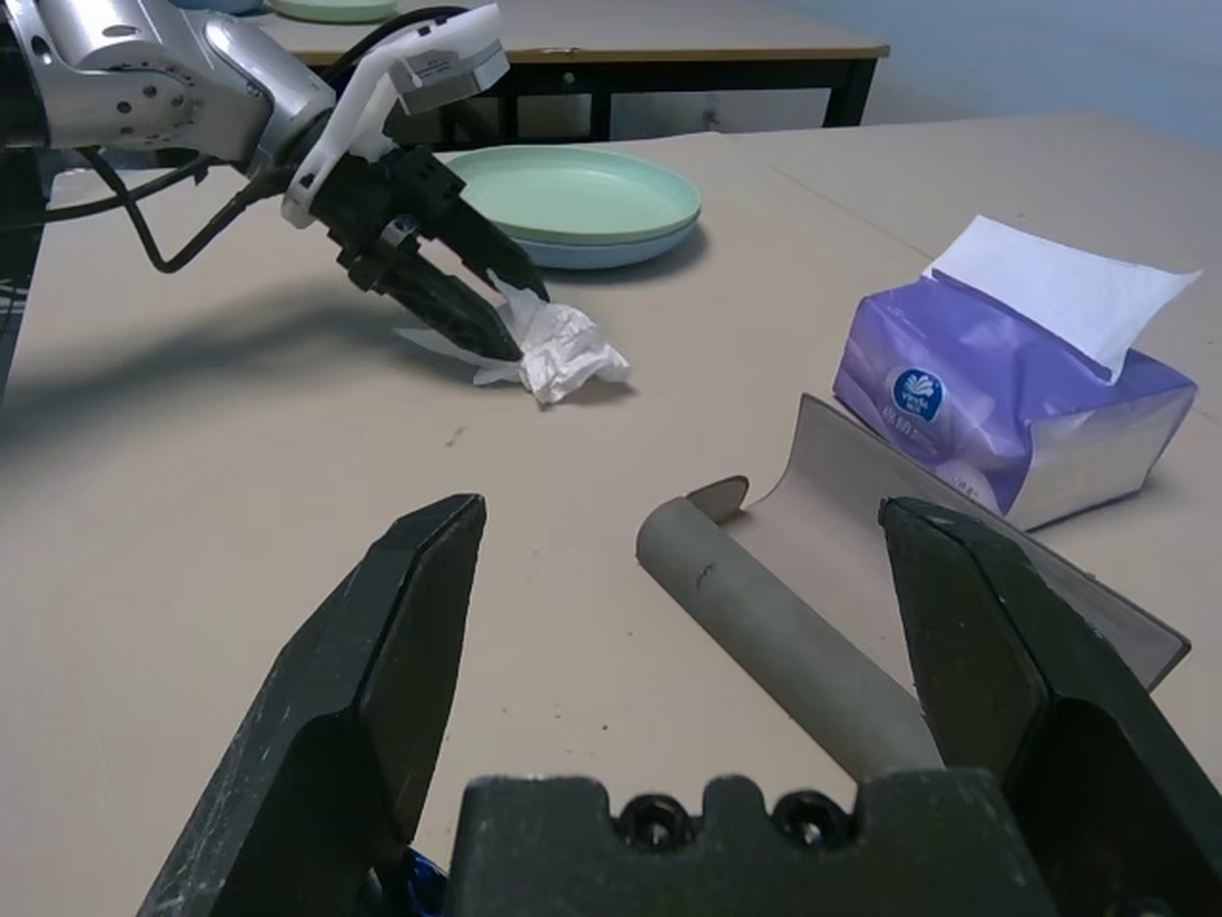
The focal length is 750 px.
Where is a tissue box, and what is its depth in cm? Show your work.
Pixel: (974, 390)
Opposite edges: (846, 348), (1150, 467)
Span in pixels = √((1150 - 846)² + (467 - 348)²) = 326 px
True span ≈ 14.4 cm
Depth = focal length × true span / span in pixels = 750 × 14.4 / 326 = 33.1 cm
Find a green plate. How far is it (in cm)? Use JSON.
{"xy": [569, 195], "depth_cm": 55.9}
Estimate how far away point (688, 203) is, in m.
0.536
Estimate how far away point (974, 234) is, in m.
0.371
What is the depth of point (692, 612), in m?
0.268
